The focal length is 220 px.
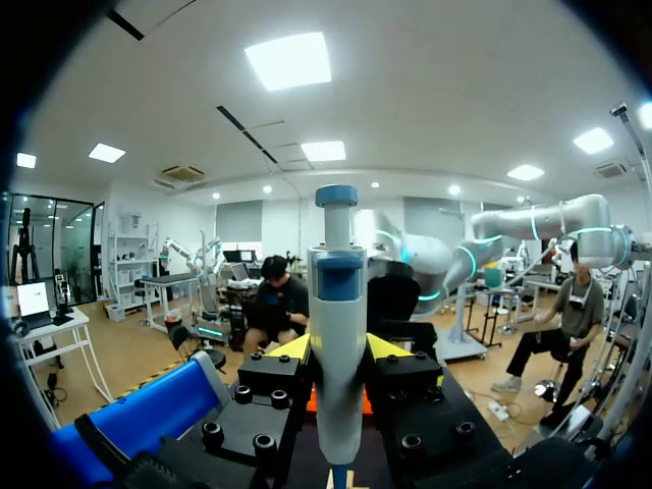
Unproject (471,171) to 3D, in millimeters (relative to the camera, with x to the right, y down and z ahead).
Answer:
(2544, -1581, 3298)

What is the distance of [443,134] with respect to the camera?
225.6 cm

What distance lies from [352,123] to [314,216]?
10.836 feet

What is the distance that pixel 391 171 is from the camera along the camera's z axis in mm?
3627

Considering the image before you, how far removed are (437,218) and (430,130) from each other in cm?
344.2

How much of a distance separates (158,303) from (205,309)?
7.792ft

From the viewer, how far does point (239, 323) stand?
95.01 inches

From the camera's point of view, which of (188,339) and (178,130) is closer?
(178,130)

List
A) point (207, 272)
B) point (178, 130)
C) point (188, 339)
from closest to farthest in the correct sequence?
point (178, 130)
point (188, 339)
point (207, 272)

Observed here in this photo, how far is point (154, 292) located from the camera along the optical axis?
131.17 inches

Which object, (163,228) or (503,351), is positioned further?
(163,228)

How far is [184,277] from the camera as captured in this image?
9.128ft

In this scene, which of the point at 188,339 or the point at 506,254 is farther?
the point at 506,254

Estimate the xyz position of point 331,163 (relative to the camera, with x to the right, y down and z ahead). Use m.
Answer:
(-0.085, -1.583, 3.502)

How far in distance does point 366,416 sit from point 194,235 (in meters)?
6.04

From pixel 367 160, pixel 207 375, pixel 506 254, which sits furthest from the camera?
pixel 506 254

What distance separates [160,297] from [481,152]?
6.51m

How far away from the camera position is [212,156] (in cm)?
267.9

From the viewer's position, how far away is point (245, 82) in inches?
51.55

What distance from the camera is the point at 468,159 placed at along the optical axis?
9.228 ft

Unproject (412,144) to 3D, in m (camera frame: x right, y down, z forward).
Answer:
(1.076, -1.584, 2.661)

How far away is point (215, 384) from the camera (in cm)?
21.7

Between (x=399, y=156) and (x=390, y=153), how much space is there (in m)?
0.19
